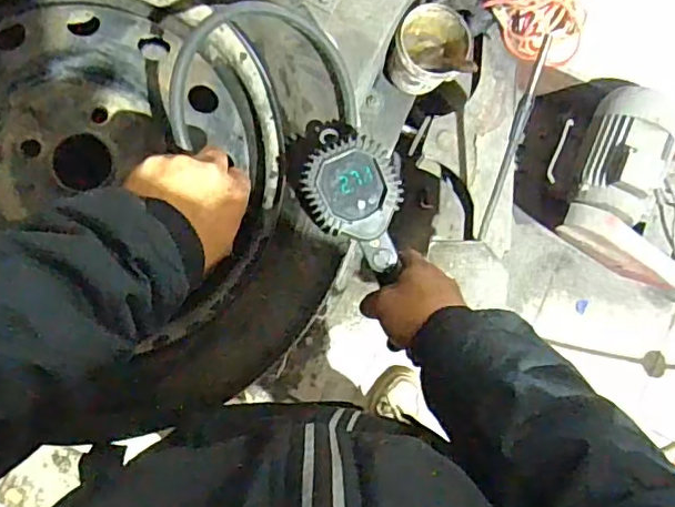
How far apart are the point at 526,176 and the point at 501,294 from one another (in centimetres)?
42.8

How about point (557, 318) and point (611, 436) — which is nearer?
point (611, 436)

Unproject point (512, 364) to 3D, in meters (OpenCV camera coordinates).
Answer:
(0.123, 0.078, 0.433)

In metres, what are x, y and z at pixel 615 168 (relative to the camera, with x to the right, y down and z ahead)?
(0.563, -0.173, 1.255)

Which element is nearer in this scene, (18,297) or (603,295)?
(18,297)

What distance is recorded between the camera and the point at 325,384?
4.728 ft

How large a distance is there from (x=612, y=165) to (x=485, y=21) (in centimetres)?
39.0

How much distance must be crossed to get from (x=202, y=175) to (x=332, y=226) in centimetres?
13.0

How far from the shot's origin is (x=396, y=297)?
1.833ft

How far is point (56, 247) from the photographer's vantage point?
35.9 centimetres

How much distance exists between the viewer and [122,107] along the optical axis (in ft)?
1.957

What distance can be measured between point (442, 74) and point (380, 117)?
0.158 m

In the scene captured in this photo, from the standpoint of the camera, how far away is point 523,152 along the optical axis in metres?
1.490

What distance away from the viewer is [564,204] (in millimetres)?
1369

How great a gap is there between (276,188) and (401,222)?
96.0cm

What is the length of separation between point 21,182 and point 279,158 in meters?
0.243

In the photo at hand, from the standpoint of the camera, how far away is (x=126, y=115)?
603 mm

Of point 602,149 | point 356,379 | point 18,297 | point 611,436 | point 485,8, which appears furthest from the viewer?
point 356,379

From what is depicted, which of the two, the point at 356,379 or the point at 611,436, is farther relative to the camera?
the point at 356,379

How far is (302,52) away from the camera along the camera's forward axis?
0.589m

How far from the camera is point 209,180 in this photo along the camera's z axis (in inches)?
18.76

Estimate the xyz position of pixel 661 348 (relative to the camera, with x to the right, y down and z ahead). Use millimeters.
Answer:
(786, 232, 1500)

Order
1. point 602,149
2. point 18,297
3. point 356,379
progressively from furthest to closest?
point 356,379
point 602,149
point 18,297
